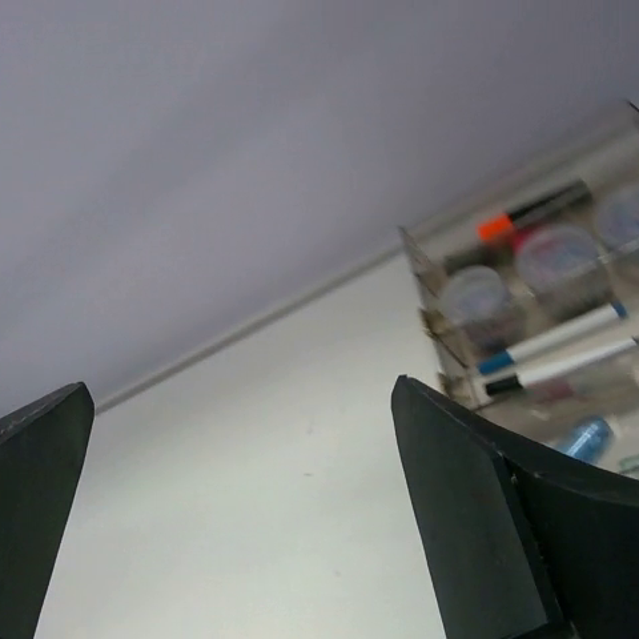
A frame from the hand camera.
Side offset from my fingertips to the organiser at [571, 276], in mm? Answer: 243 mm to the right
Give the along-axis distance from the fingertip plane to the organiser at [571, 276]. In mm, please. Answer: 199 mm
